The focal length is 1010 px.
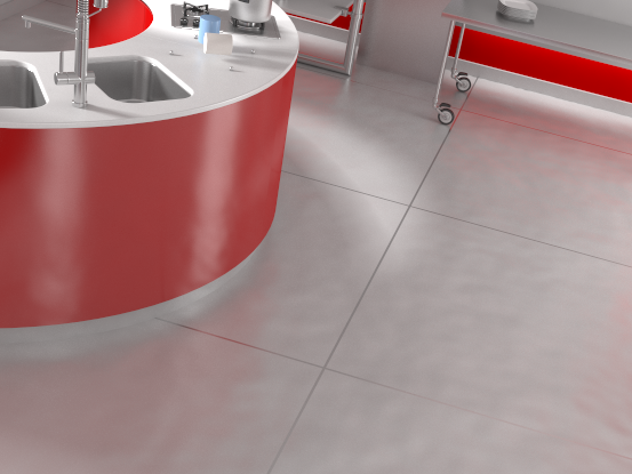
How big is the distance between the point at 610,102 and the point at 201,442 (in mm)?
4424

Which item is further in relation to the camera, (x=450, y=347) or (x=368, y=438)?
(x=450, y=347)

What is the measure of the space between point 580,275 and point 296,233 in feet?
4.46

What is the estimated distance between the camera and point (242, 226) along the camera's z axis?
4122 mm

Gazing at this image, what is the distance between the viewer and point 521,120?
252 inches

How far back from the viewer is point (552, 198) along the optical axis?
5.45 m

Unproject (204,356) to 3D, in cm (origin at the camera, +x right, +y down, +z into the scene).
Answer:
(-41, 45, 380)

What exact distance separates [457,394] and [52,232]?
5.18 ft

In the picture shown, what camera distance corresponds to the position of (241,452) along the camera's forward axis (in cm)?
338

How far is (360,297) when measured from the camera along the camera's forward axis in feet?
14.1

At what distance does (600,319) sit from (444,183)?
1314 mm

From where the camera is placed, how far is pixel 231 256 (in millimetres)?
4130

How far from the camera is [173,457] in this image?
3.32 m

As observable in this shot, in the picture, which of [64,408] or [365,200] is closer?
[64,408]

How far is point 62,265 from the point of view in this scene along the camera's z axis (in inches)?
141

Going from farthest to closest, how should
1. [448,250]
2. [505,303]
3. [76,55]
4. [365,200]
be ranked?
[365,200]
[448,250]
[505,303]
[76,55]

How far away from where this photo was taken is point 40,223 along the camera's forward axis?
11.4ft

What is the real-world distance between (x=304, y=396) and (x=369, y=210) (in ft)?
5.06

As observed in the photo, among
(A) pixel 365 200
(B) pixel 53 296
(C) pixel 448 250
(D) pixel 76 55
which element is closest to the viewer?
(D) pixel 76 55

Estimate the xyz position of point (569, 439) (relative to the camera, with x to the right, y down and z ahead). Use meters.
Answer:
(0.93, 0.75, 3.67)

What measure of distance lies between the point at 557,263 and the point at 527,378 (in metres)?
1.02

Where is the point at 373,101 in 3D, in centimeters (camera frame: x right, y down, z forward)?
(36, -84, 629)
